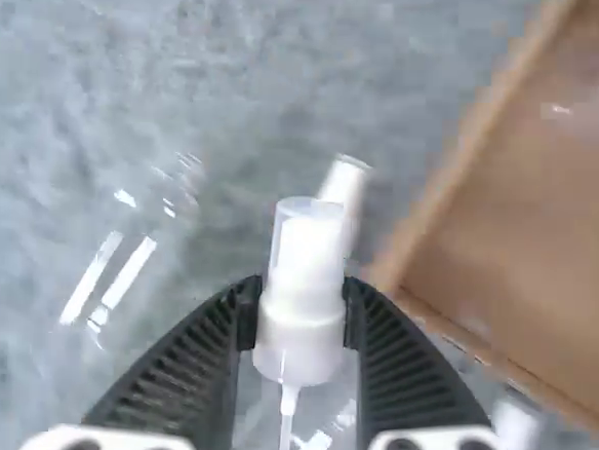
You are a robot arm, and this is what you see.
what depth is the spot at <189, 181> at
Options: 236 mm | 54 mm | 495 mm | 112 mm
236 mm
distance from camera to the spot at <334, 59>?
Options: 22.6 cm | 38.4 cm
22.6 cm
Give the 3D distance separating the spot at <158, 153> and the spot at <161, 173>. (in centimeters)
1.0 cm
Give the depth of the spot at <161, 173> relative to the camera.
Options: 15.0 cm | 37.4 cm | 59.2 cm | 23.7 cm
23.7 cm
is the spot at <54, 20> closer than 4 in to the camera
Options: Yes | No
No
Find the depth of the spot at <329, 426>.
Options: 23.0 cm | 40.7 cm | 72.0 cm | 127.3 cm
23.0 cm
